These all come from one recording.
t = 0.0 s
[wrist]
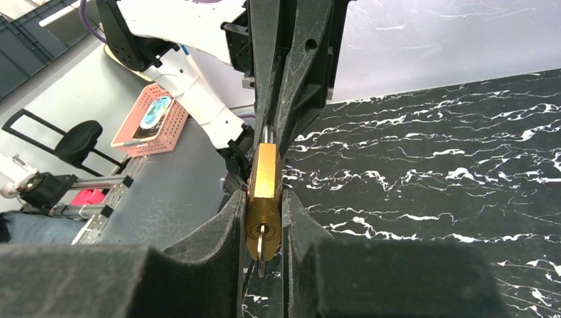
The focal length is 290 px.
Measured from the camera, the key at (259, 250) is 119 mm away.
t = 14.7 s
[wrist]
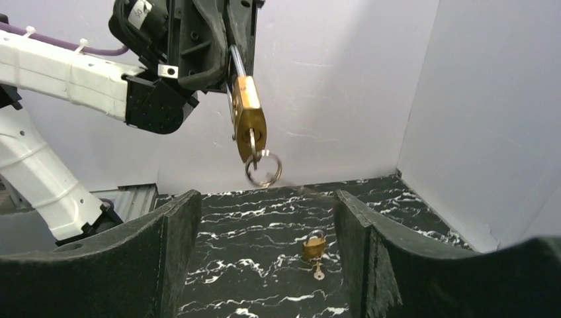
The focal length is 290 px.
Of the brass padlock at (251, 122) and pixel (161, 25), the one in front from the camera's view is the brass padlock at (251, 122).
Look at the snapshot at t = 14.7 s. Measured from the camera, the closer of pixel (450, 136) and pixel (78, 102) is pixel (78, 102).
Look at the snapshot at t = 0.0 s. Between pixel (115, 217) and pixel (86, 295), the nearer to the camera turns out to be pixel (86, 295).
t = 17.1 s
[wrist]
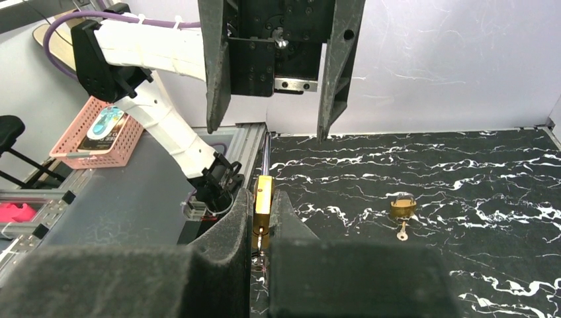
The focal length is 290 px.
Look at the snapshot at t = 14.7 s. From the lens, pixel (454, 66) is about 685 mm away.
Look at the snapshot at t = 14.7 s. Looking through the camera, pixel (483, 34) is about 606 mm away.
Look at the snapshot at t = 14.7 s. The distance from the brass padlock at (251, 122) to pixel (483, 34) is 712 mm.
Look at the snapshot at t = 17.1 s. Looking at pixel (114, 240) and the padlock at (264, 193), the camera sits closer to the padlock at (264, 193).
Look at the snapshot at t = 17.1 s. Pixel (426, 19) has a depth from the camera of 599 mm.
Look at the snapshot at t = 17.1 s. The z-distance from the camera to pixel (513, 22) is 578 mm.
